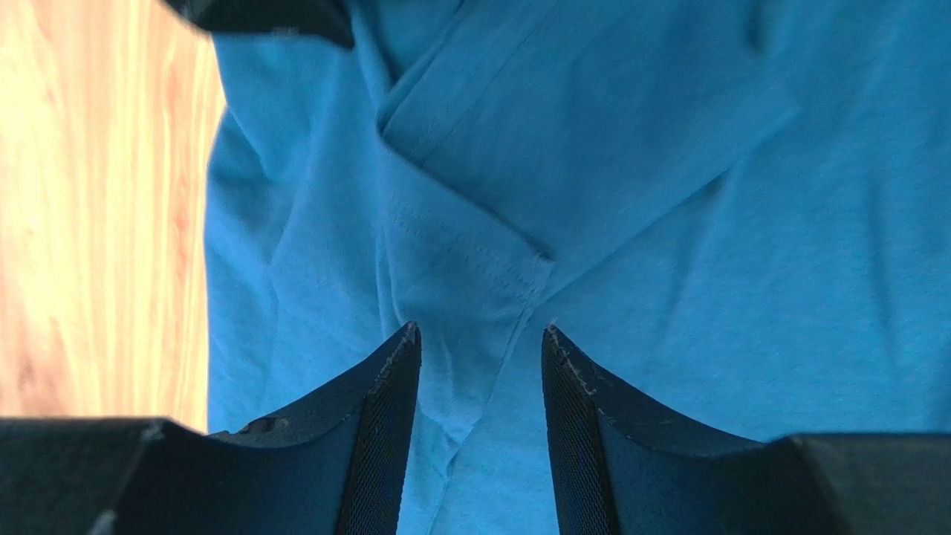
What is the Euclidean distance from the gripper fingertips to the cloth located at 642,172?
Straight-line range from the fingertips to the cloth located at 642,172: 7.3 centimeters.
